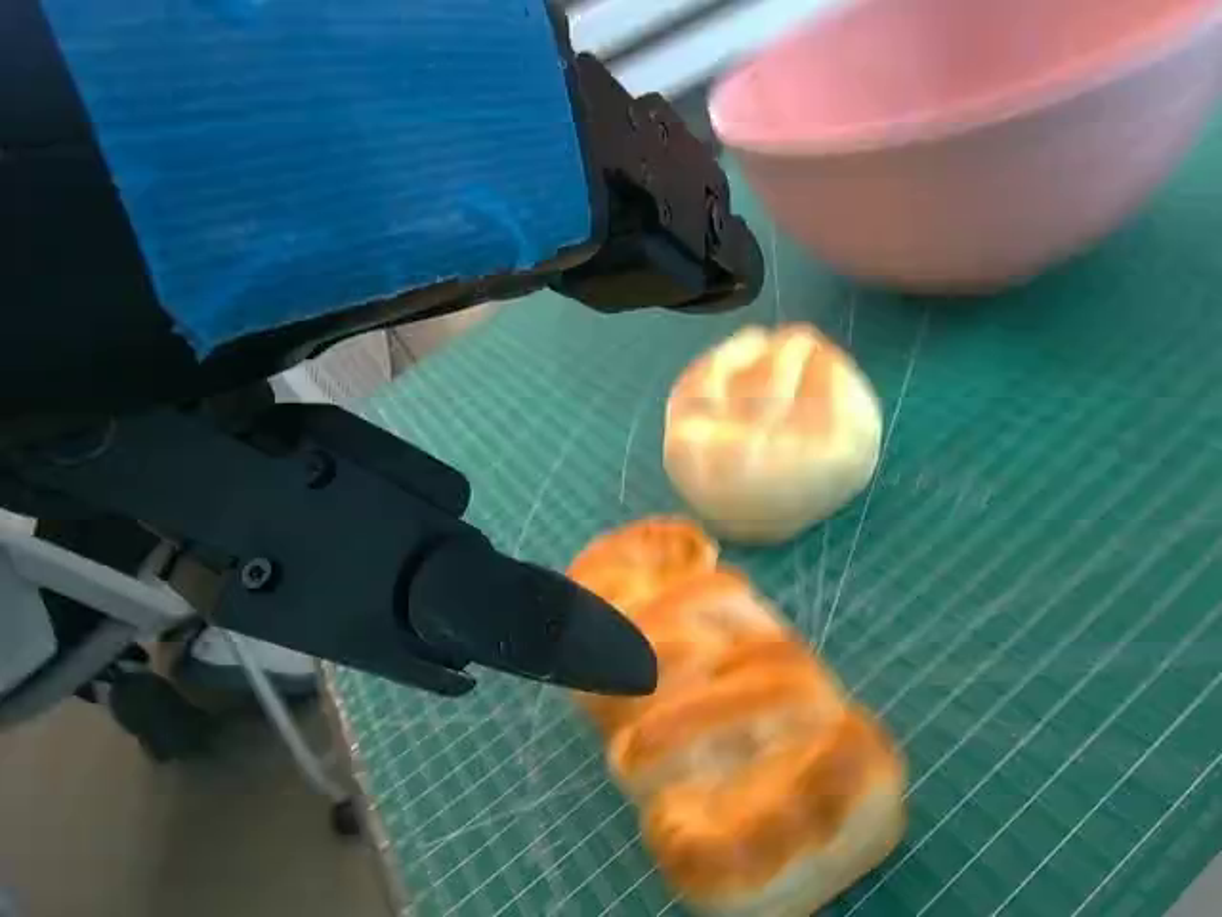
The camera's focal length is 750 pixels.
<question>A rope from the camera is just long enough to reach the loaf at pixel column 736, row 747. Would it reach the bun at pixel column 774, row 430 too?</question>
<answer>no</answer>
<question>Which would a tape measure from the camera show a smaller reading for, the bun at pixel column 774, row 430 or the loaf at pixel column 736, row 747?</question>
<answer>the loaf</answer>
